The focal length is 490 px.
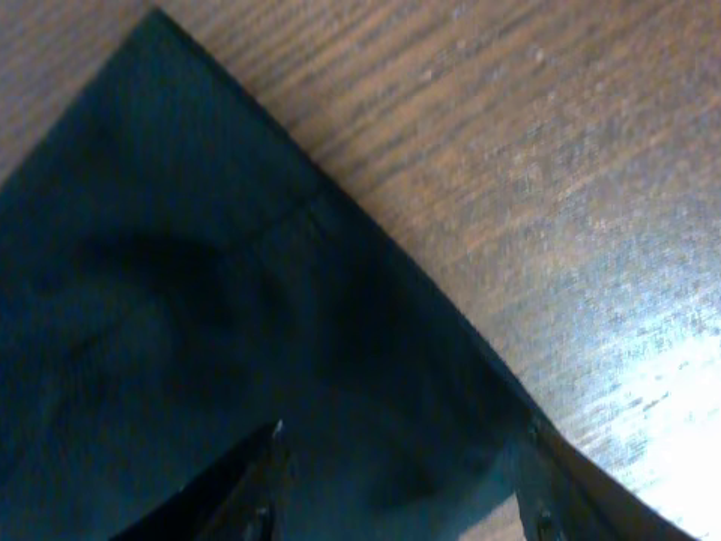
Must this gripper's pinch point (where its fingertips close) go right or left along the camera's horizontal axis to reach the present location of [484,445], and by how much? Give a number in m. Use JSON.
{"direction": "right", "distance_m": 0.021}

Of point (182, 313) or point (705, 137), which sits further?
point (182, 313)

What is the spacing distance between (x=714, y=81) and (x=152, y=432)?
0.150 metres

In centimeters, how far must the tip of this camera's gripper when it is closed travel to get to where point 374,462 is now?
2.5

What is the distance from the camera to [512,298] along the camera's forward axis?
10.7 cm

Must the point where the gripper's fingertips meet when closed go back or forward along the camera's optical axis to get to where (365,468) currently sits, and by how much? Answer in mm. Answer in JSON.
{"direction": "forward", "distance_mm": 23}

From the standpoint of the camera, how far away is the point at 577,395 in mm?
108

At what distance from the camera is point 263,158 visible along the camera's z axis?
10.9 cm

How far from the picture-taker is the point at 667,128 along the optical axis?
0.318 ft

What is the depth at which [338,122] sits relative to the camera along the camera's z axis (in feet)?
0.351

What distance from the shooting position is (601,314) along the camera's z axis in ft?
0.344

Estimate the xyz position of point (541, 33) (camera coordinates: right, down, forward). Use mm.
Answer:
(38, -49, 98)

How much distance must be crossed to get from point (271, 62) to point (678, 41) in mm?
86

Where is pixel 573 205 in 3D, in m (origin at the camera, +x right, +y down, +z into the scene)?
(0.046, -0.014, 0.102)

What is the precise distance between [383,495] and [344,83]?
9.6 cm

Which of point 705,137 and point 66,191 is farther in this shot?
point 66,191

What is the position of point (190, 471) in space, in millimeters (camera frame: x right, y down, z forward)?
(-42, 50, 125)

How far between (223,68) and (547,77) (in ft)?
0.228

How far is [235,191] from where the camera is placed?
0.111 m

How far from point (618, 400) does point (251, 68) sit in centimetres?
11.1

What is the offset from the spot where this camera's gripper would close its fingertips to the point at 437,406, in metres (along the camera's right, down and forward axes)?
(0.010, -0.003, 0.017)

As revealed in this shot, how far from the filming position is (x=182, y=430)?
0.123 m

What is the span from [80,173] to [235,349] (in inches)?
2.08

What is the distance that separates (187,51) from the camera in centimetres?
10.8
